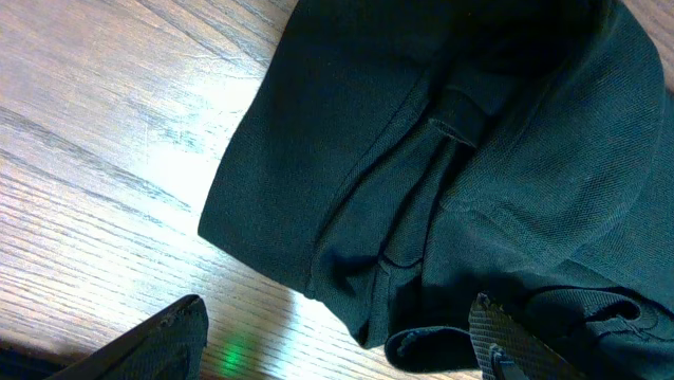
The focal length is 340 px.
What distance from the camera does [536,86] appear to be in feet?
0.391

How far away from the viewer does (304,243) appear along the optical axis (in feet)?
0.554

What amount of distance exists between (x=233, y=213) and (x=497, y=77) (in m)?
0.126

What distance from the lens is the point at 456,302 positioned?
0.173 metres

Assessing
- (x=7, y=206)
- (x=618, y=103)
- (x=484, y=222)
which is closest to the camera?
(x=618, y=103)

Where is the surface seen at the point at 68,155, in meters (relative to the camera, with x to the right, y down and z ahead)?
(-0.126, -0.016, 0.160)

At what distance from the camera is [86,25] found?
0.461 feet

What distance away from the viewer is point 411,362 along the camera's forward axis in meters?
0.181

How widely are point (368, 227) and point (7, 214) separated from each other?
17.8cm

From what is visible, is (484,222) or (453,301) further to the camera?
(453,301)

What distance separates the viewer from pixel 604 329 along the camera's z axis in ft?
0.576

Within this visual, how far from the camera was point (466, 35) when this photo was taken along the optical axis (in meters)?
0.140

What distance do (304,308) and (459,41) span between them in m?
0.158

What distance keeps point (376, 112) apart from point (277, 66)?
0.047 meters

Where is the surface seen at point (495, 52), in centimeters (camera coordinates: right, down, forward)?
(6.4, -5.5, 13.6)

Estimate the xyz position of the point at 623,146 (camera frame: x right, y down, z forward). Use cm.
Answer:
(10.5, -1.6, 12.4)

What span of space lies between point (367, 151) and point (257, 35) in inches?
2.67

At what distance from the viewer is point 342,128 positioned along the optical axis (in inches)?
5.93

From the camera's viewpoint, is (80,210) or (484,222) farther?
(80,210)

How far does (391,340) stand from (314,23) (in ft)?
0.496

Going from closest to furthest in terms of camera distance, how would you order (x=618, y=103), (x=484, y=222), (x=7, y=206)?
(x=618, y=103) → (x=484, y=222) → (x=7, y=206)

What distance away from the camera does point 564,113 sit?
11.8 cm
